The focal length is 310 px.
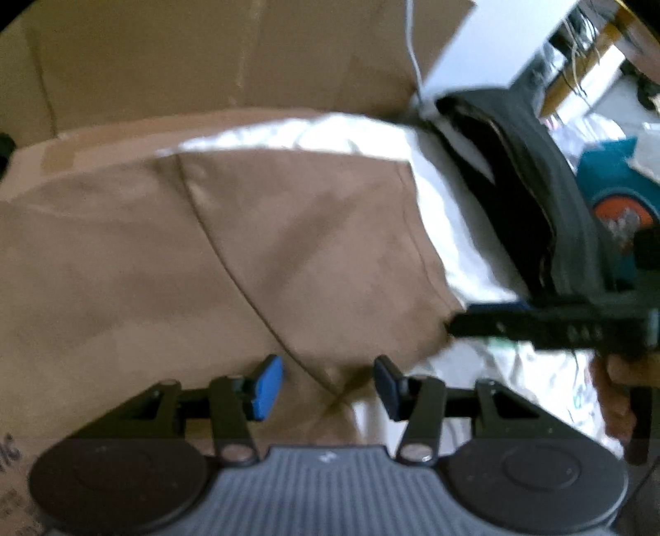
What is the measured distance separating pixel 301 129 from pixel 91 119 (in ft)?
0.73

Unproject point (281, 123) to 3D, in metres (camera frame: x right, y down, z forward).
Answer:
(-0.044, -0.152, 0.249)

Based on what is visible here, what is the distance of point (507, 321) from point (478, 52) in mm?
376

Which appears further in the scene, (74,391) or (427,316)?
(427,316)

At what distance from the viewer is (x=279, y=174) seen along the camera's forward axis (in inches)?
8.45

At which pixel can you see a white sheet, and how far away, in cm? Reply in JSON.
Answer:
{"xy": [454, 231], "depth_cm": 25.8}

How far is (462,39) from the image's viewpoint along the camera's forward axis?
0.874ft

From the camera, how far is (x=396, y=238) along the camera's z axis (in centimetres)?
22.2

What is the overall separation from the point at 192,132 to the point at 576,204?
1.372 ft

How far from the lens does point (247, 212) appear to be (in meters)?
0.19

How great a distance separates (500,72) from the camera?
33.3cm

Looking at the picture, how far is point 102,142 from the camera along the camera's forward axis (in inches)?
8.43

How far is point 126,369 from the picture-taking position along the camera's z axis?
0.412 ft

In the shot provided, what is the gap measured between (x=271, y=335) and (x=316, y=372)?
0.102 feet

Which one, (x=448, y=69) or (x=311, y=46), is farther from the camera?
(x=448, y=69)

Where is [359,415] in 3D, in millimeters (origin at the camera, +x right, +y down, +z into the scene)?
(16, 68, 155)

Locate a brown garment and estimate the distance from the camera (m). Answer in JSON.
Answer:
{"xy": [248, 256], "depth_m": 0.179}

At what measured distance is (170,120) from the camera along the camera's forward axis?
0.818ft
